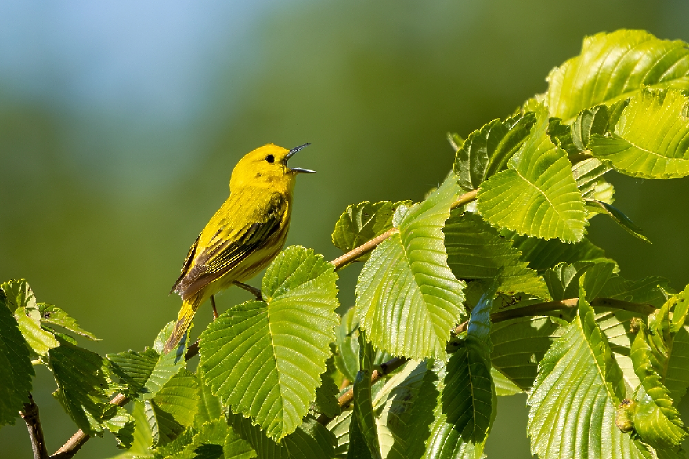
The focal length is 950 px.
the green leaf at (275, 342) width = 5.4 cm.
